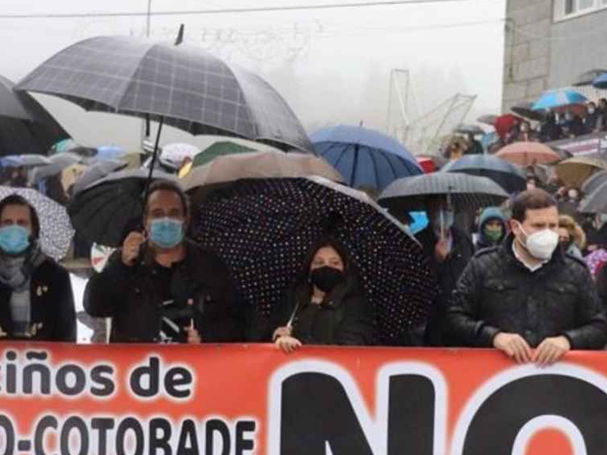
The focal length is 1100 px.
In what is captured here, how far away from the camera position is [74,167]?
14.1m

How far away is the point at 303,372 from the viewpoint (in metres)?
4.26

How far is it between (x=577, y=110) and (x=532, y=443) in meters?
19.1

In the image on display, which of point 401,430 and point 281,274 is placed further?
point 281,274

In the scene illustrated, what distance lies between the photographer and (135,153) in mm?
18231

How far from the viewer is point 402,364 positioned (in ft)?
13.9

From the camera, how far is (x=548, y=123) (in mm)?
22871

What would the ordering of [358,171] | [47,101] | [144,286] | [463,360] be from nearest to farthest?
[463,360]
[144,286]
[358,171]
[47,101]

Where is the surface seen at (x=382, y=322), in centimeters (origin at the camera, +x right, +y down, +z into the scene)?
(36, 43, 496)

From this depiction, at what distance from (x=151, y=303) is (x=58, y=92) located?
1.09 metres

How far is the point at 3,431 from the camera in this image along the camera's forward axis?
434 centimetres

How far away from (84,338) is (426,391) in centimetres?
411

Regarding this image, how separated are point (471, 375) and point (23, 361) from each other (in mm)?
1713

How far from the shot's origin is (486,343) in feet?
14.5

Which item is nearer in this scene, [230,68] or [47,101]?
[230,68]

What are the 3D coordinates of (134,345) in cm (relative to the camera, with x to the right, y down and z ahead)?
(-64, 45, 430)

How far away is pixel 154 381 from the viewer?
4313 millimetres

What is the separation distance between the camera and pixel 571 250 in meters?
5.13

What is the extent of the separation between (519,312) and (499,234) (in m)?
2.99

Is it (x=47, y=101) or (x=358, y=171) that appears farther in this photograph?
(x=47, y=101)

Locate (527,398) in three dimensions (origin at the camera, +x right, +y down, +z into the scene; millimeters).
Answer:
(867, 666, 4186)

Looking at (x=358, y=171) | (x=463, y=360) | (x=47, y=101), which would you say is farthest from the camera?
(x=47, y=101)

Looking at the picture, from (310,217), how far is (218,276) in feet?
1.61
